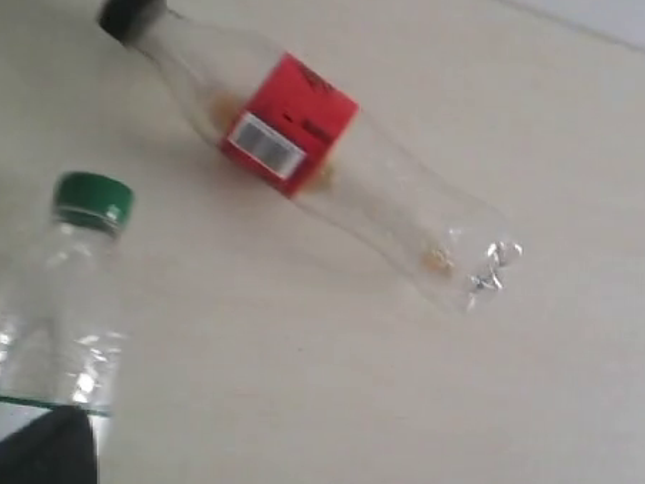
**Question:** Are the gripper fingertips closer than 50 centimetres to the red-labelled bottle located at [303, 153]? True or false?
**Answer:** true

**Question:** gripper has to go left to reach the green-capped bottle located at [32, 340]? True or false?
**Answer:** true

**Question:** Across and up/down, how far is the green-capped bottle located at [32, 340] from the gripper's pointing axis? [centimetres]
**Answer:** Aligning the claw with the green-capped bottle located at [32, 340] in the tool frame takes 16.3 centimetres to the left and 7.4 centimetres down.

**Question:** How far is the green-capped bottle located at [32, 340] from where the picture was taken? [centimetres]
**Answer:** The camera is 32.6 centimetres from the green-capped bottle located at [32, 340].

